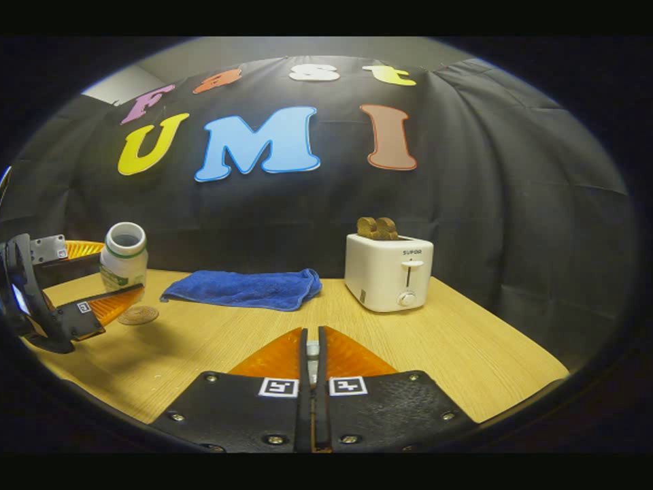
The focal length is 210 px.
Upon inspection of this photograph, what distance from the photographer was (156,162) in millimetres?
505

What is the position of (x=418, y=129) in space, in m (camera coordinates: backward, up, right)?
(-0.509, 0.443, 0.328)

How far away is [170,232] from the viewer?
57.3 cm

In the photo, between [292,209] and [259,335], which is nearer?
[259,335]

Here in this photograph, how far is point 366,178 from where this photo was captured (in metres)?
0.55

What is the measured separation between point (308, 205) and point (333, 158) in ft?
0.57

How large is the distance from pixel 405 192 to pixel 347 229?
0.726 feet

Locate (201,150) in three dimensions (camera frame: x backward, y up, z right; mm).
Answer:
(-526, 386, -404)

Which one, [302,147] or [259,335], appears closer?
[259,335]

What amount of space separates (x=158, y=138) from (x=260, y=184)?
559mm

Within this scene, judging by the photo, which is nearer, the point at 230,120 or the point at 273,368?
the point at 273,368

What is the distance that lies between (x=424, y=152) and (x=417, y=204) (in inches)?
8.10

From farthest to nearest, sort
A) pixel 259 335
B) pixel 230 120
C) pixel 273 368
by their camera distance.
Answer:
1. pixel 230 120
2. pixel 259 335
3. pixel 273 368

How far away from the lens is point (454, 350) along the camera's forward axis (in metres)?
0.24

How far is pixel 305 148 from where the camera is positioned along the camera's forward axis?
530 mm

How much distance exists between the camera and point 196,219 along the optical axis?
0.57m

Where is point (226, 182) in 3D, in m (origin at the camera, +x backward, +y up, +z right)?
(-0.548, 0.224, -0.294)

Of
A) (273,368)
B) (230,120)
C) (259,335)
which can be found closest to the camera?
(273,368)

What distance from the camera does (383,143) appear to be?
52.8cm

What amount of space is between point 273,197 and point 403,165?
40.2cm

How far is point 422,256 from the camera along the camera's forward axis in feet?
1.19

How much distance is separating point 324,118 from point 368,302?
58.8cm

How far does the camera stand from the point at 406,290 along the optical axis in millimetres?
370
